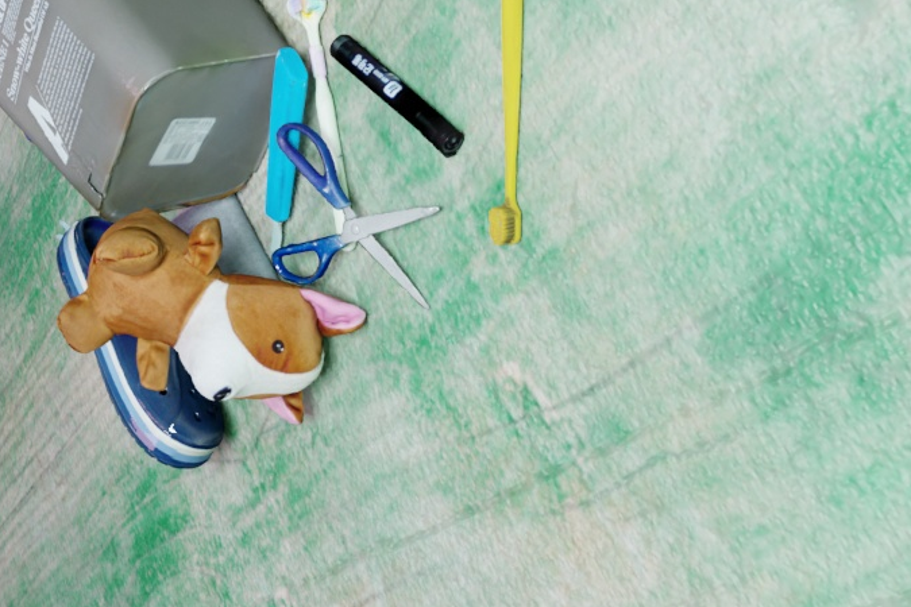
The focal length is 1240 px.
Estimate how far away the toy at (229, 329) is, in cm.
89.9
